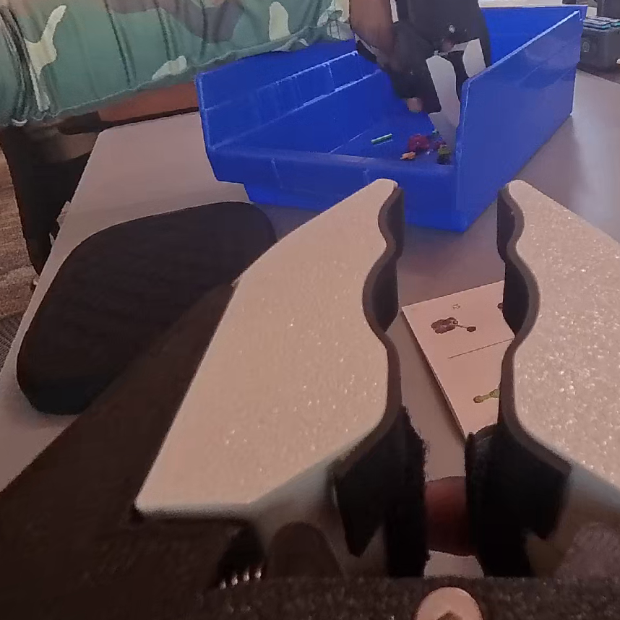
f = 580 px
Could you figure out which of pixel (253,457) and pixel (181,71) is farther away?
Answer:
pixel (181,71)
depth from camera for pixel (61,66)
Report lengths in cm. Digits only.
Answer:
44.5
Out of pixel (145,105) and pixel (126,210), which one is the farther away?
Answer:
pixel (145,105)
Depth of pixel (210,40) from the viewer in cm? Digits only.
Answer:
44.1
